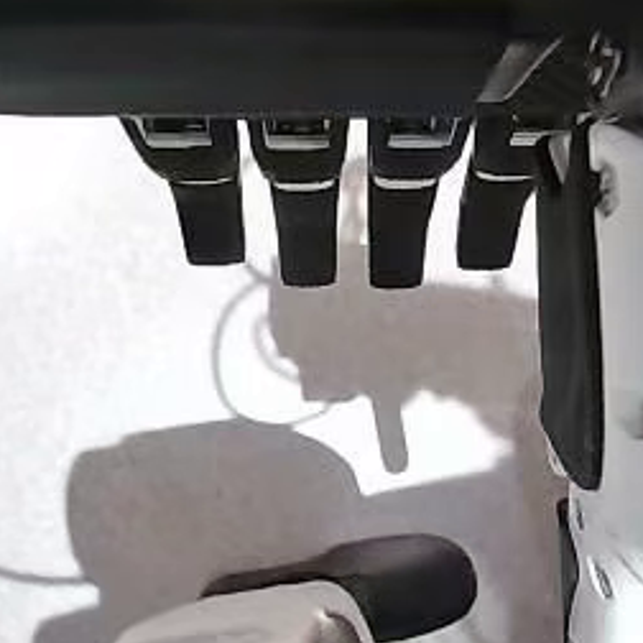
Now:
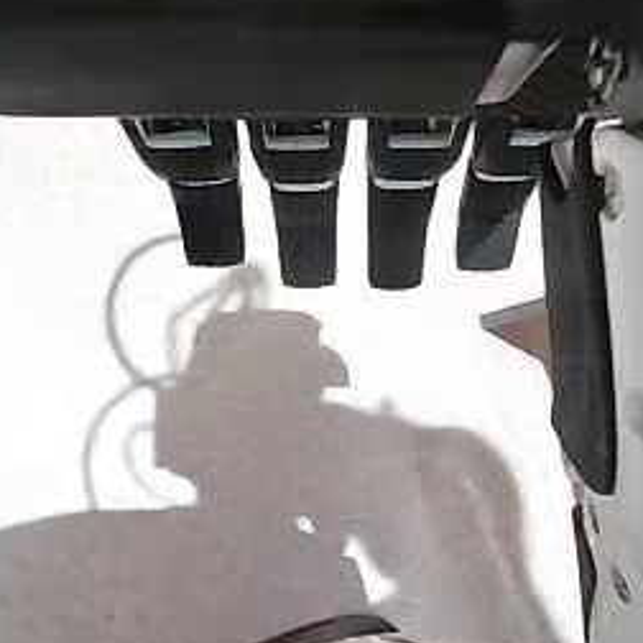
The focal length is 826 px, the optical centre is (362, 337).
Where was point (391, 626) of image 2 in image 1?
[461, 550]
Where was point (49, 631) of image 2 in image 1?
[164, 494]
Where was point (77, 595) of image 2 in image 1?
[192, 469]
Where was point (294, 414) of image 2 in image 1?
[406, 348]
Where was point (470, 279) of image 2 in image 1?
hidden
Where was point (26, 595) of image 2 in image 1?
[150, 460]
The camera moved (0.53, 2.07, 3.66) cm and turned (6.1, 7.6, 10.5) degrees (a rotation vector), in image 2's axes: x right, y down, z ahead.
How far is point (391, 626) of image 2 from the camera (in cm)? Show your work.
In image 1: (461, 550)
Lens distortion: small
With the camera's turn undone = (461, 550) rotated by (-6.1, -7.6, -10.5) degrees = (399, 631)
Shift in x = 399 - 391 = 8 px, too small to triangulate
Depth by eye: about 53.3 cm
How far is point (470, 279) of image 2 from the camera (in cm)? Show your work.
In image 1: hidden, so can't triangulate
Depth by eye: about 58.3 cm
